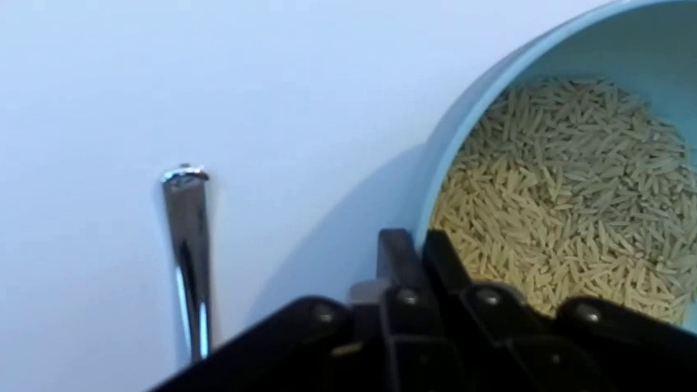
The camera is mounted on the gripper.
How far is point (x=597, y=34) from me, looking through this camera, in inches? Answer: Roughly 8.5 inches.
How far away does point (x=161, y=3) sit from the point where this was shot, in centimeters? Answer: Point (x=161, y=3) sits about 21.0 centimeters away.
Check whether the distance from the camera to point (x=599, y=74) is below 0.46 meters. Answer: yes
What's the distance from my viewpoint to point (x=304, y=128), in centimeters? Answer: The depth is 22.7 centimeters.
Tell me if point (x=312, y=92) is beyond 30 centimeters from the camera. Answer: no
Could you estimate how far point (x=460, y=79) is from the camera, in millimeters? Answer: I'd estimate 247 millimeters.
